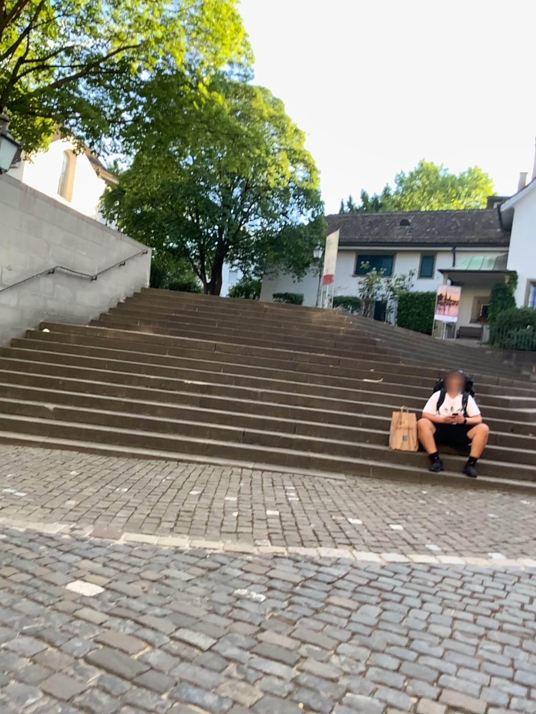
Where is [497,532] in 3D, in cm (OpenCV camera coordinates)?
(181, 144, 463)

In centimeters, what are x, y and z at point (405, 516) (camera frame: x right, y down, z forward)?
(114, 138, 488)

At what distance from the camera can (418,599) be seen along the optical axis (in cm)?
323

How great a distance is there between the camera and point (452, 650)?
2674mm

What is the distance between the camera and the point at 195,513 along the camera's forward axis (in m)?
4.45

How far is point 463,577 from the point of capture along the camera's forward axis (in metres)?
3.65

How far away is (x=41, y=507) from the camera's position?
4215 mm

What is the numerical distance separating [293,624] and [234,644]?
37cm

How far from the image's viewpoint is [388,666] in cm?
246

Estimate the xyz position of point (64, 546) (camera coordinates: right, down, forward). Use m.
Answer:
(-1.21, 1.18, 3.51)

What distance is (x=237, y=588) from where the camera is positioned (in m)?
3.17

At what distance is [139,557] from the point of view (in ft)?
11.4

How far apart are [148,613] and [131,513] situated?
1597mm

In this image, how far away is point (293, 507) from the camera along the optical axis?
4.84 meters
